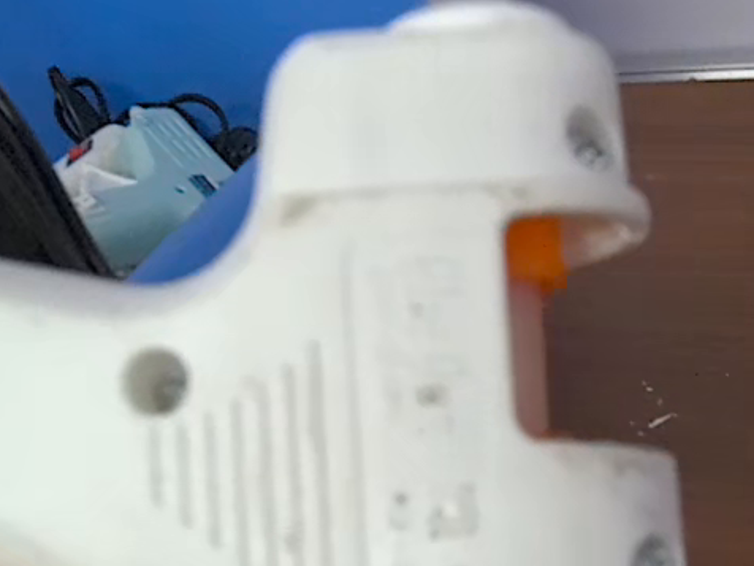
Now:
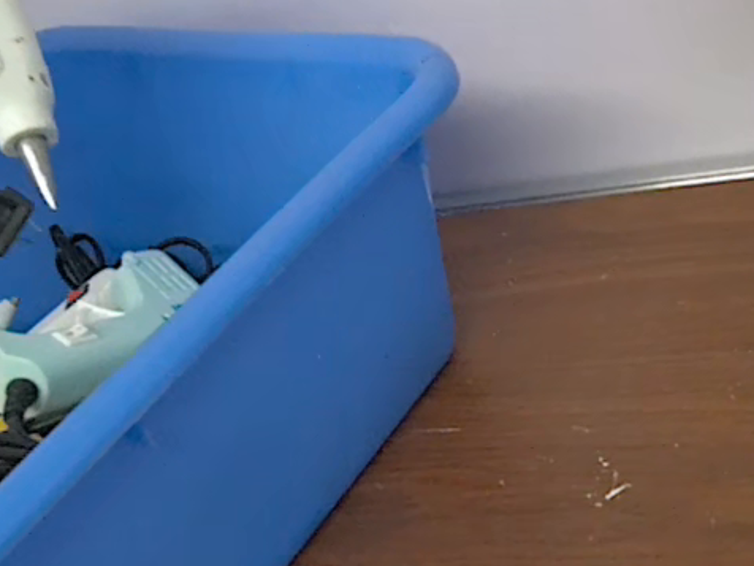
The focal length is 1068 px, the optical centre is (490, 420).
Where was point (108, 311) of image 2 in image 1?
[116, 177]
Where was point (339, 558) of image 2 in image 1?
hidden
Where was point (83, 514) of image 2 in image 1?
hidden
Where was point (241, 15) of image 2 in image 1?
out of view
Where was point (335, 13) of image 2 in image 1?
out of view
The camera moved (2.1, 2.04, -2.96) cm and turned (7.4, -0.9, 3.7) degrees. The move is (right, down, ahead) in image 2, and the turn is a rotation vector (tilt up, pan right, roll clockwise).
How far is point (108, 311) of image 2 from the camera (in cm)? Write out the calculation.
Match in image 1: (116, 177)
Lens distortion: small, but non-square pixels can throw off triangulation
Depth by eye ≈ 48.8 cm
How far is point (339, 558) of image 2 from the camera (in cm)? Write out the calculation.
Match in image 1: hidden, so can't triangulate
Depth by eye ≈ 43.7 cm
